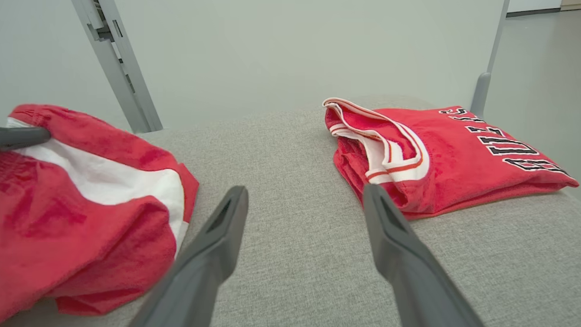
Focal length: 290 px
depth of the spot at pixel (338, 248)
(in cm) A rough figure will do. Digits only.
Answer:
23
Guess how far the spot at pixel (433, 35) is from the lens. (in cm) A rough figure will do. Digits only.
Answer:
79
Could you estimate how far the spot at pixel (359, 290) is from the camera in cm? A rough figure will do. Digits only.
Answer:
20
Would you say the spot at pixel (3, 100) sits under 47 cm away from the camera? (yes/no)
Answer:
no
